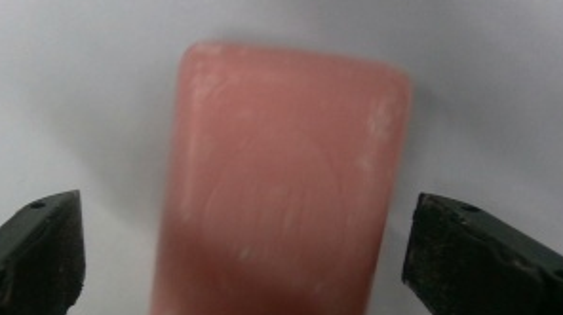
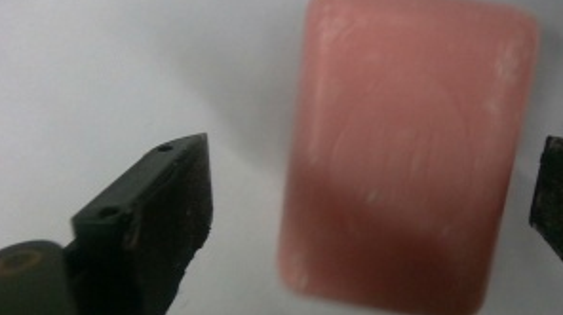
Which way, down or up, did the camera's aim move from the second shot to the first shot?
up
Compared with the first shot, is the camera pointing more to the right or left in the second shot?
left
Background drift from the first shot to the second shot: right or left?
right
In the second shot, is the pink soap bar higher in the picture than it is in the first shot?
yes
